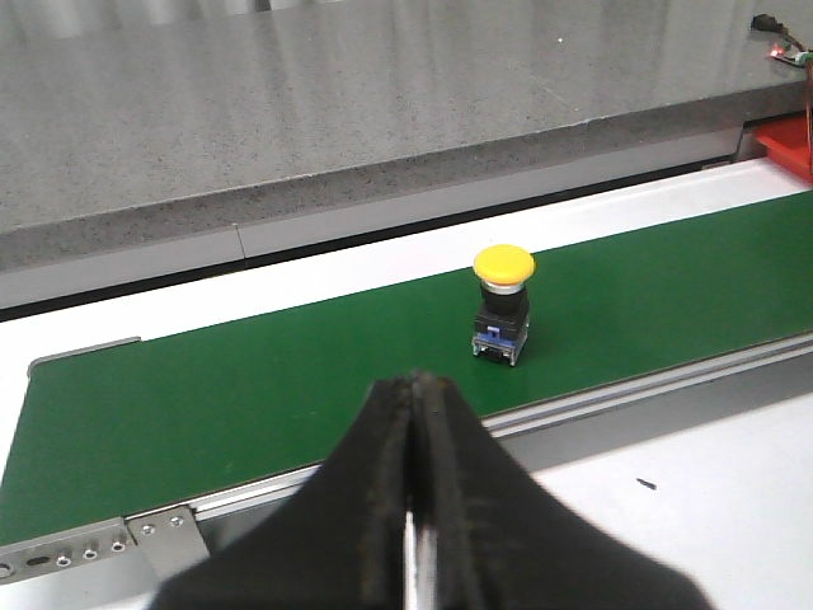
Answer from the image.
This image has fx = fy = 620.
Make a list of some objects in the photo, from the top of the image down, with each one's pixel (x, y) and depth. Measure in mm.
1. red plastic tray: [785, 140]; 738 mm
2. yellow and black cylinder: [502, 320]; 397 mm
3. green board: [131, 428]; 398 mm

